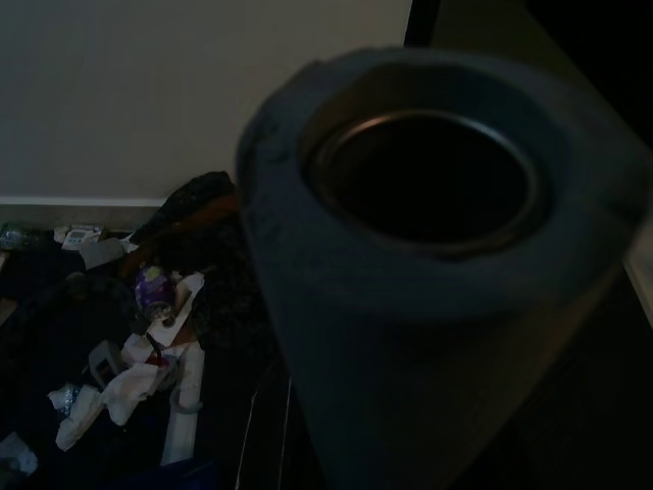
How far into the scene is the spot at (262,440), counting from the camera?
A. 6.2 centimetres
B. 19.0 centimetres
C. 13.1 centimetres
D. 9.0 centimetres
A
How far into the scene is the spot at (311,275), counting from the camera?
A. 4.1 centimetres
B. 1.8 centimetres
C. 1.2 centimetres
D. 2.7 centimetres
A
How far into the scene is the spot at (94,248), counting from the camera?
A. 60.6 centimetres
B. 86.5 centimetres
B
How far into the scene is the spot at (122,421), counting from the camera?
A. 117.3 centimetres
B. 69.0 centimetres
B
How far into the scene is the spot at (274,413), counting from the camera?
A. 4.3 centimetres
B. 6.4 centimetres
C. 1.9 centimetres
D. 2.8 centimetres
B
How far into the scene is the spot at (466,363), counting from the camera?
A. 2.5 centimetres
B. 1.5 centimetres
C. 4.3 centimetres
C
